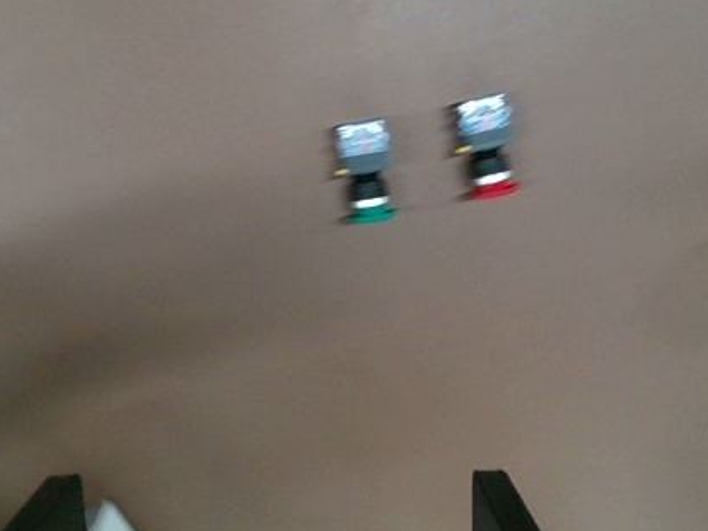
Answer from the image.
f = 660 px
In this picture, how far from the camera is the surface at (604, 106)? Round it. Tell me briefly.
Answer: I'd estimate 0.53 m.
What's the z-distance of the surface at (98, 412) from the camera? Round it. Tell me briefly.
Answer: Approximately 0.57 m.
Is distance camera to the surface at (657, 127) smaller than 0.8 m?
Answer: yes
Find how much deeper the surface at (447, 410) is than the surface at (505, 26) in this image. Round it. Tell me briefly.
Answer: I'd say 0.08 m.
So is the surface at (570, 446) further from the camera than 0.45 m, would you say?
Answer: yes
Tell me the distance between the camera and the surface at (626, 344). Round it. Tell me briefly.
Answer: Its depth is about 0.59 m.
